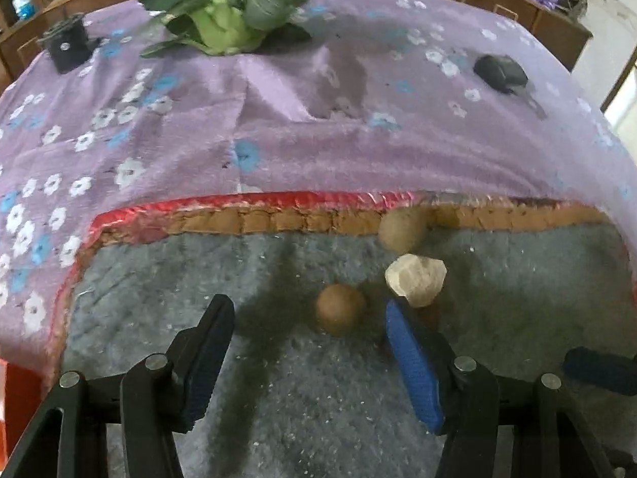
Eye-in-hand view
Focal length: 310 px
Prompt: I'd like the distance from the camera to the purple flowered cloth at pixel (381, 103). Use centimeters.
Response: 22

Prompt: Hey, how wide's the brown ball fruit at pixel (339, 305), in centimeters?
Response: 2

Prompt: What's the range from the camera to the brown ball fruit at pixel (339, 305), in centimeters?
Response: 13

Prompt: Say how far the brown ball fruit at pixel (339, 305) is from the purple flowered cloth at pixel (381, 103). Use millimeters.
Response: 167

